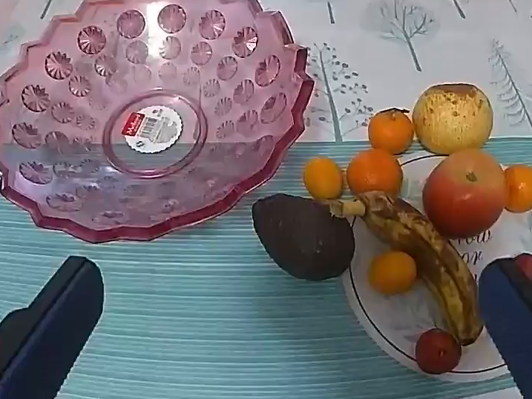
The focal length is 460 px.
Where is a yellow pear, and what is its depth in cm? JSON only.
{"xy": [450, 117], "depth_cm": 36.3}
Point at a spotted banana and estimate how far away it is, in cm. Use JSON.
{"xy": [426, 250], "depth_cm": 31.6}
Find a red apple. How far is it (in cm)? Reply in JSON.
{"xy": [464, 190], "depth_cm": 32.1}
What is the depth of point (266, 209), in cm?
32.1
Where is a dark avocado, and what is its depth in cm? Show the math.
Pixel: (303, 236)
Edge pixels: (253, 222), (353, 254)
Span in pixels = sqrt((353 - 253)**2 + (254 - 222)**2) = 105 px
Real span ~ 7.4 cm
Distance = focal length * real span / span in pixels = 460 * 7.4 / 105 = 32.4 cm
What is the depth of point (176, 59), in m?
0.443
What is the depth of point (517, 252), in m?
0.344
